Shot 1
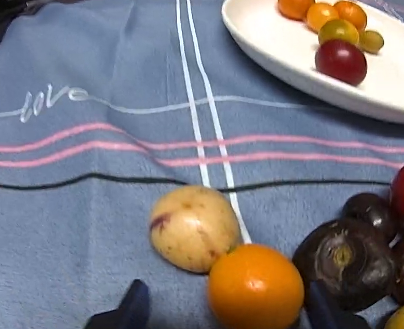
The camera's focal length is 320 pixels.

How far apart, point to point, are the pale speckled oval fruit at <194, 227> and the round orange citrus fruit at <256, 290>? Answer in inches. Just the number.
1.5

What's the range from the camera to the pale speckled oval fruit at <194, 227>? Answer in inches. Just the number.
5.1

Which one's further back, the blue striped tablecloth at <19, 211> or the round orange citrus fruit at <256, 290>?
blue striped tablecloth

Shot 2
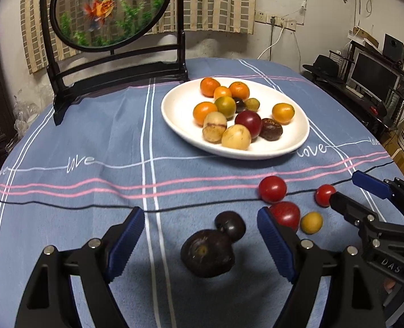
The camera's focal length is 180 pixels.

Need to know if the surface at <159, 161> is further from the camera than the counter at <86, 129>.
no

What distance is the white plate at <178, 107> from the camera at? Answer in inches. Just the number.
11.8

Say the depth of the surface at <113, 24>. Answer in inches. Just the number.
10.4

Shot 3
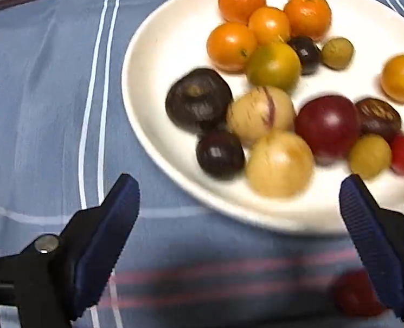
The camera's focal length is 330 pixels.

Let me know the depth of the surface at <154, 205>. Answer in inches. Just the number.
7.9

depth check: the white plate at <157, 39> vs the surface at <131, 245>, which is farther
white plate at <157, 39>

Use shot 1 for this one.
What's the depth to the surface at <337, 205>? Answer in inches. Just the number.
6.6

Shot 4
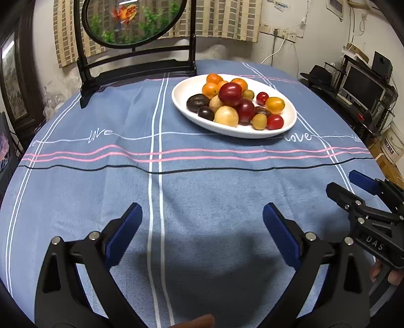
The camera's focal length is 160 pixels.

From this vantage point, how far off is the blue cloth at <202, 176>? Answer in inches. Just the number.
7.6

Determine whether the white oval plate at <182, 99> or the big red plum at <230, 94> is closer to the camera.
big red plum

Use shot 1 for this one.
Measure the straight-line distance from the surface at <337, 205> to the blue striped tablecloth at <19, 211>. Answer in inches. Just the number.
7.1

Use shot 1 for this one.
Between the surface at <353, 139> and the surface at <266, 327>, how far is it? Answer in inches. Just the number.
6.0

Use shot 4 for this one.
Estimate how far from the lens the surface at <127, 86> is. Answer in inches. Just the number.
15.1

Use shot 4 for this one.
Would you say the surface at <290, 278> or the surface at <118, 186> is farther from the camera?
surface at <118, 186>

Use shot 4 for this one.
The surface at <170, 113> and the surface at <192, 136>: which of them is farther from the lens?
surface at <170, 113>

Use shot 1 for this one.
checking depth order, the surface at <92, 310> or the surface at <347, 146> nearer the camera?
surface at <92, 310>

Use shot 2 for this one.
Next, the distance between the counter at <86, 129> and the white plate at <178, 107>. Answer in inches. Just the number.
7.1

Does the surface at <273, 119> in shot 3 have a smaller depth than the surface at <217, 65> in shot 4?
yes

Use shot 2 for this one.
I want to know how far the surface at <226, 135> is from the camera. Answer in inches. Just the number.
8.3

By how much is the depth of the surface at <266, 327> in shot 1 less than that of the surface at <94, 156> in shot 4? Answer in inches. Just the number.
3.9

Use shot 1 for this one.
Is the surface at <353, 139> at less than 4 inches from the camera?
no

